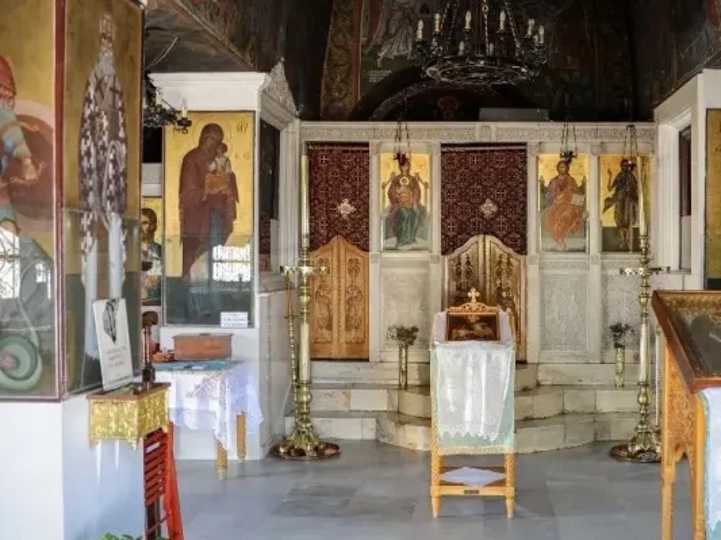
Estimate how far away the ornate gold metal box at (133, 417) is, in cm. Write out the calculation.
Edges: (88, 413), (168, 413)
Physical size ≈ 35.5 cm
Apparent size = 168 − 88 = 80 px
Focal length ≈ 940 px
Distance from the camera = focal length × physical size ÷ apparent size = 940 × 35.5 ÷ 80 = 417.1 cm
